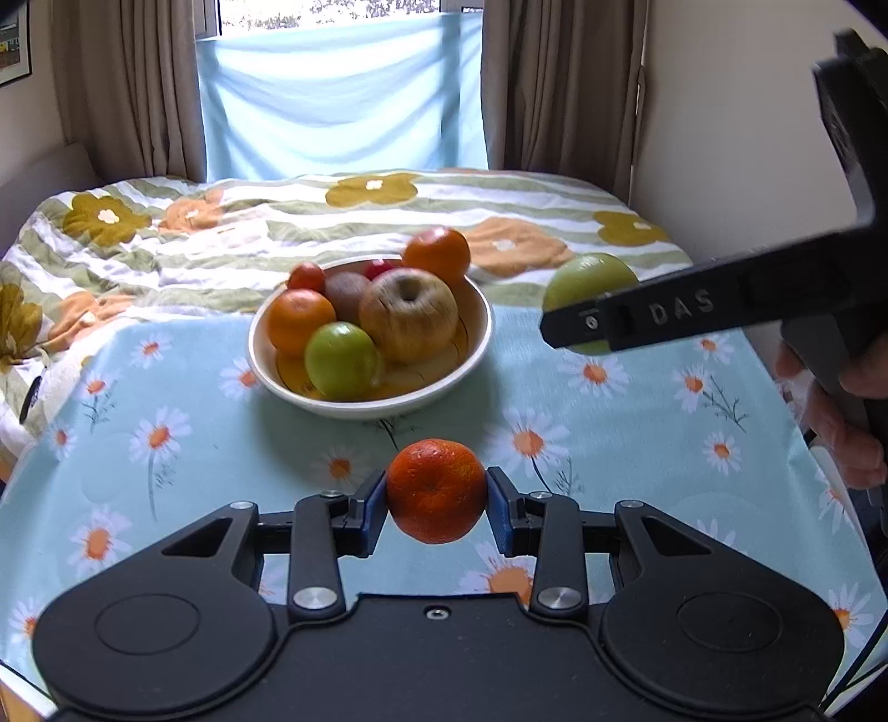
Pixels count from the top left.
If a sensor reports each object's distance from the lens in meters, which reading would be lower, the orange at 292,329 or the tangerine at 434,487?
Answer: the tangerine
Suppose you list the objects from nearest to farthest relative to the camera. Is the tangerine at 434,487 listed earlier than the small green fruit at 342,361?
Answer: yes
